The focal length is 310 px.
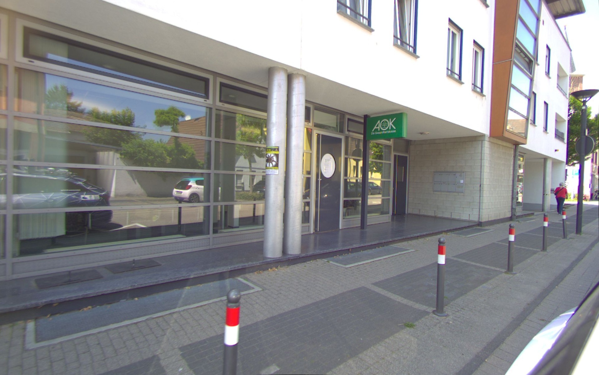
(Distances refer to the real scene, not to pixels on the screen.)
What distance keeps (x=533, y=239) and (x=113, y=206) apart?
9709mm

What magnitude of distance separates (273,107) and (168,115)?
4.01m

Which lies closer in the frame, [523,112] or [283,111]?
[283,111]

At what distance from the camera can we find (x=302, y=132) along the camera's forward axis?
16.6 ft

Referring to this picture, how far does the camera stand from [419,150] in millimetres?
12022

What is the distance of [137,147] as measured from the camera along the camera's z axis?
437 centimetres

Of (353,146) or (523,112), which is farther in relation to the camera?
(523,112)

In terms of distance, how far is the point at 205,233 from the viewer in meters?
6.28

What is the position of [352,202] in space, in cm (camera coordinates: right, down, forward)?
(167, 52, 916)

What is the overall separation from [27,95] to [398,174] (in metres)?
11.7

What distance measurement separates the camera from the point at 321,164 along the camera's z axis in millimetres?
7233

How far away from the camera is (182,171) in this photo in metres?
4.79

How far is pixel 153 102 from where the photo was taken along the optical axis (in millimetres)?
6315

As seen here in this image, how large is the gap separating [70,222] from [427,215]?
1097 cm

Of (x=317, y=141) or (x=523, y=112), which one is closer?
(x=317, y=141)

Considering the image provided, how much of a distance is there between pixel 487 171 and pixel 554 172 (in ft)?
47.5

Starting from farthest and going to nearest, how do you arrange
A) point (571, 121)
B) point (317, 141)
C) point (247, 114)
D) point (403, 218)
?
point (571, 121) → point (403, 218) → point (317, 141) → point (247, 114)

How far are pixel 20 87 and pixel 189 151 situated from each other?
2086 mm

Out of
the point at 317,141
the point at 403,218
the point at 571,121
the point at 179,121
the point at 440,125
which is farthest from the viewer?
the point at 571,121

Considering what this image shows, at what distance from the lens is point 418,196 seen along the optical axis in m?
12.0

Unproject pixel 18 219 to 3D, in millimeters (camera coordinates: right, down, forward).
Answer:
(-3150, 384, 3524)

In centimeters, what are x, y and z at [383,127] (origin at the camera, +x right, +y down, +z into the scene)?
(214, -130, 748)

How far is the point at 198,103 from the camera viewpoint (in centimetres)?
495
